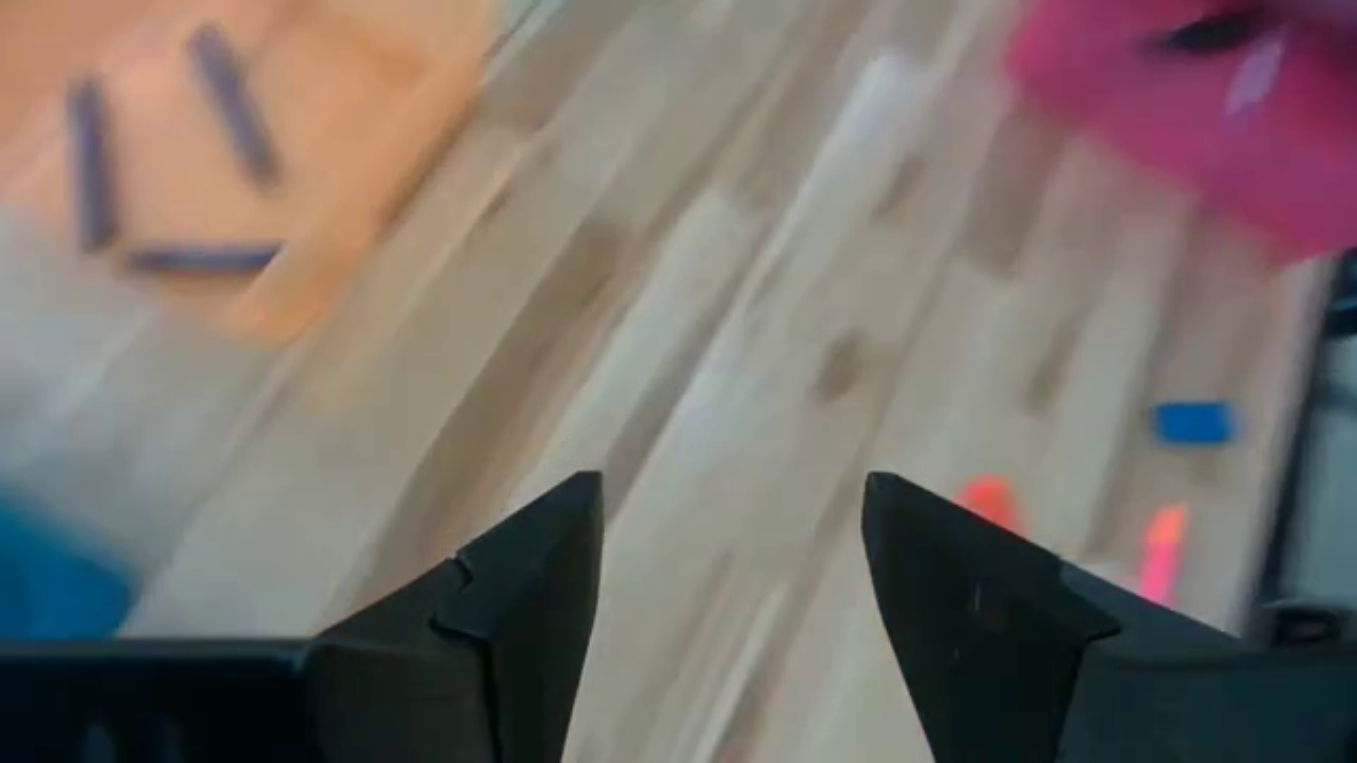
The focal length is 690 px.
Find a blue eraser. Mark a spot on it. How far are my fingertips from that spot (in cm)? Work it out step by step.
Where the fingertips would meet: at (746, 508), depth: about 11.0 cm
Blue eraser: at (1194, 422), depth: about 38.0 cm
Forward = object depth - fingertip depth = 38.0 - 11.0 = 27.0 cm
Right of the fingertips: about 27.6 cm
Down from the fingertips: about 0.0 cm
Total distance = sqrt(forward^2 + right^2 + down^2) = sqrt(27.0^2 + 27.6^2 + 0.0^2) = 38.6 cm
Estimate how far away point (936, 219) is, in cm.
39.1
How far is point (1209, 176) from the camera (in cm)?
41.1
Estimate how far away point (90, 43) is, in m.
0.328
